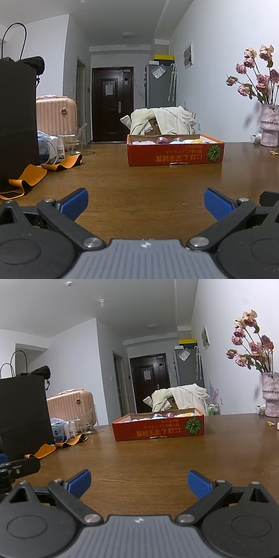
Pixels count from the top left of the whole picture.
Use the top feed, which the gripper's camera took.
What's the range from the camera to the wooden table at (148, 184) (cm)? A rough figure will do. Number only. 43
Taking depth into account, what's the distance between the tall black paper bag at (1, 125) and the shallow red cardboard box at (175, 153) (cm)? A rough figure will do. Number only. 51
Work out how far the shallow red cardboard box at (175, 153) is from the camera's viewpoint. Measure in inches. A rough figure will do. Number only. 23
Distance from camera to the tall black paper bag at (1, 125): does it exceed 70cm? no
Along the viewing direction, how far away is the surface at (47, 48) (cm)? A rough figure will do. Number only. 262
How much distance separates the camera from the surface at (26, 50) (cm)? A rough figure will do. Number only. 257
